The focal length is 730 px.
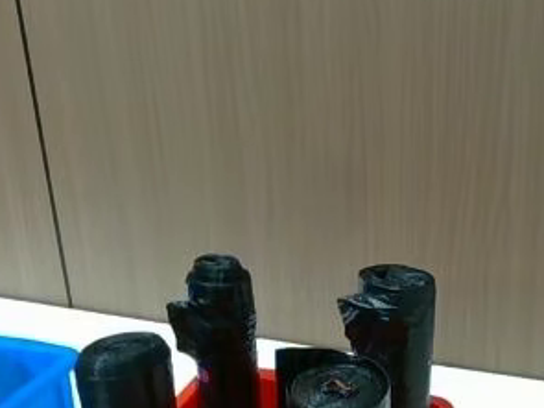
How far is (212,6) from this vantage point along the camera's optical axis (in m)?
0.63

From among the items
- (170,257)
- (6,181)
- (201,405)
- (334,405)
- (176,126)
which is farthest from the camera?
(6,181)

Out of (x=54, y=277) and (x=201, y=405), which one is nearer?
(x=201, y=405)

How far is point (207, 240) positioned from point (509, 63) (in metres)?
0.32

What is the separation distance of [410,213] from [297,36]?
0.565 ft

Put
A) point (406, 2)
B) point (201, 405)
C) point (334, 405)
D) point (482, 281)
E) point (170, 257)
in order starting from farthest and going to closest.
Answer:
point (170, 257) → point (482, 281) → point (406, 2) → point (201, 405) → point (334, 405)

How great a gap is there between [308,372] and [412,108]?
311mm

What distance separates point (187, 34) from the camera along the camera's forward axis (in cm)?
64.6

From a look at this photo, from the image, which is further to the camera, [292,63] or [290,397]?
[292,63]

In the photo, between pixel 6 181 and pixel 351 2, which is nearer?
pixel 351 2

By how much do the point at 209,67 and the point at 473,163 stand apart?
9.50 inches

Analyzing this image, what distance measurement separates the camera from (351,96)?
59.8cm

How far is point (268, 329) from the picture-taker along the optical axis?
0.70 m

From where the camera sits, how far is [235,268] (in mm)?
450

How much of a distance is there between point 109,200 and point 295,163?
20.6 cm

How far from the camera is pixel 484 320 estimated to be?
606 mm

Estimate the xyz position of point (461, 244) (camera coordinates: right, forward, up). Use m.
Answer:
(0.159, 0.594, -0.034)

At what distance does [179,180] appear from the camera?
0.69 meters

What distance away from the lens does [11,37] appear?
72.4cm

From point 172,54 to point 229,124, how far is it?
7.8 cm

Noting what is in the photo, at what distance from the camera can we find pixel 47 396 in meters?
0.52

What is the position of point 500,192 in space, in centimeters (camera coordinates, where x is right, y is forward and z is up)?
(18.3, 56.7, 0.9)

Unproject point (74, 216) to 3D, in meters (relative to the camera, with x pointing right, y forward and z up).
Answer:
(-0.196, 0.759, -0.014)
